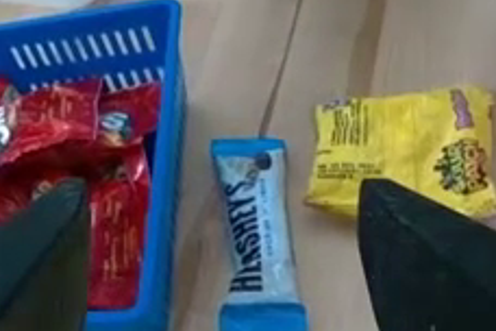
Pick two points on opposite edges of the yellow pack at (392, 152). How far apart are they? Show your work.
True size ≈ 6.7 cm
Endpoints: (316, 152), (490, 152)
Apparent size = 490 - 316 = 174 px
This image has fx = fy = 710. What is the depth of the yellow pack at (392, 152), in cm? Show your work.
Depth = focal length · true size / apparent size = 710 · 6.7 / 174 = 27.3 cm
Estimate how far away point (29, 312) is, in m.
0.073
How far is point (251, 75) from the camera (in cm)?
35.8
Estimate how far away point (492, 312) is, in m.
0.070
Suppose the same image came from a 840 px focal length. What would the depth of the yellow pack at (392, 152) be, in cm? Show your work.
Depth = focal length · true size / apparent size = 840 · 6.7 / 174 = 32.3 cm
